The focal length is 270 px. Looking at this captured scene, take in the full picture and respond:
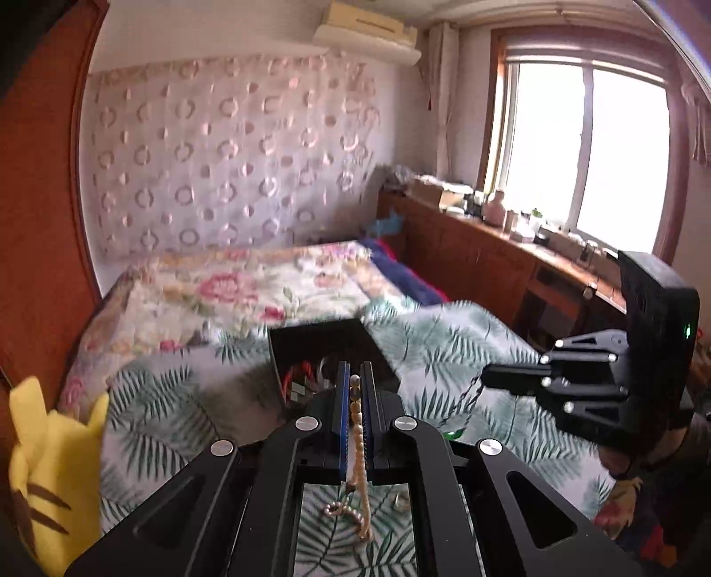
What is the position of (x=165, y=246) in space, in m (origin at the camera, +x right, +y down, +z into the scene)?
(-1.418, -0.422, 1.665)

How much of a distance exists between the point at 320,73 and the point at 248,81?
0.538m

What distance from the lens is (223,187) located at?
1680 mm

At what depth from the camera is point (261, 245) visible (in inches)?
80.65

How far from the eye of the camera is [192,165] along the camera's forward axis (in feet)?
4.868

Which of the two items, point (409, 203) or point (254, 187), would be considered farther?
point (409, 203)

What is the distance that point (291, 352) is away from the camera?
0.350 meters

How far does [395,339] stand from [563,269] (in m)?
1.132

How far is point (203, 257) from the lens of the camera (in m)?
1.255

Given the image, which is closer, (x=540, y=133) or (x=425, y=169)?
(x=540, y=133)

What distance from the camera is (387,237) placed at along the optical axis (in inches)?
76.53

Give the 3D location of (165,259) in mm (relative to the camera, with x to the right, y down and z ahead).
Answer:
(-966, -216, 1140)

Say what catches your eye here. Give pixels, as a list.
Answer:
- yellow plush (49, 466)
- thin dark chain (474, 393)

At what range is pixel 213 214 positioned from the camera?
5.717ft

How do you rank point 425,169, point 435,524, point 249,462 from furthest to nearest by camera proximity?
point 425,169 > point 249,462 > point 435,524

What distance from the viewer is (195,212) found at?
5.485ft

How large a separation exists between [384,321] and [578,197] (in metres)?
1.661

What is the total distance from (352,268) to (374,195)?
1.199m
